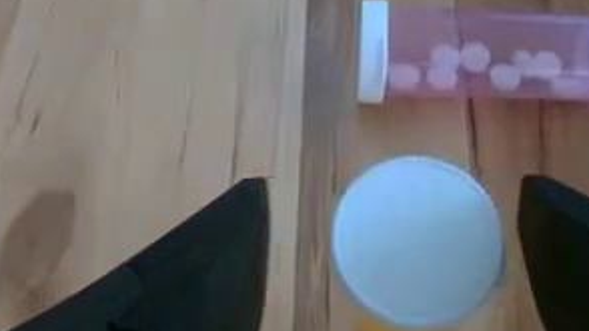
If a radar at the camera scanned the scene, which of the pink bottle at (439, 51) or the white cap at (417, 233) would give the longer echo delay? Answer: the pink bottle
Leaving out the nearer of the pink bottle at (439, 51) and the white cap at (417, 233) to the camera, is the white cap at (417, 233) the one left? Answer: no
